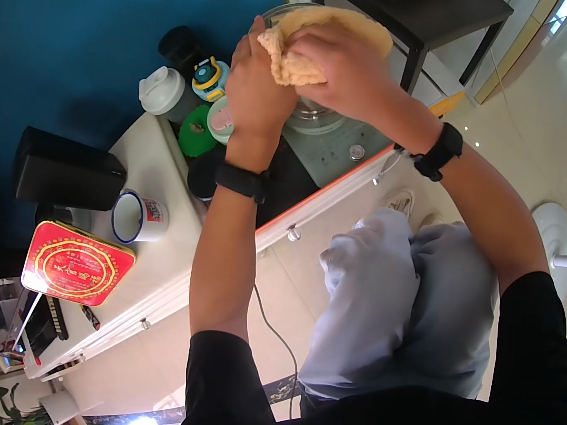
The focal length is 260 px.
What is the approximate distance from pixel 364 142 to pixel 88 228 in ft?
1.920

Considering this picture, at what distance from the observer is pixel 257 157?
0.259 m

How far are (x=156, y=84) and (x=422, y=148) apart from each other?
409 mm

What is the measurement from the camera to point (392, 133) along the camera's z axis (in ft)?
0.745

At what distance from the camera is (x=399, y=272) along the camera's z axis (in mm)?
270

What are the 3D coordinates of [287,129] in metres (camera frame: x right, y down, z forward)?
(0.007, -0.161, 0.477)

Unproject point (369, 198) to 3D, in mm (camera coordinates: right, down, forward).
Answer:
(273, -46, 779)

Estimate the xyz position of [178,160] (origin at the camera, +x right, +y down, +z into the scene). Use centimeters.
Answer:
(-18.4, -9.2, 41.7)

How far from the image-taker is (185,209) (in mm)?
381

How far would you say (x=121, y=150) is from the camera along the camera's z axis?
0.434 meters

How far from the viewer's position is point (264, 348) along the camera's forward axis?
80.7 cm

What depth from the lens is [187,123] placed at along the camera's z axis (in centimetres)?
44.8

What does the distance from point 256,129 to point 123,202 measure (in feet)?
0.779

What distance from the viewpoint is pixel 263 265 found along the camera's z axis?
2.741 feet

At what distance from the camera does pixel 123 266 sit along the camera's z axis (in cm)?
38.8
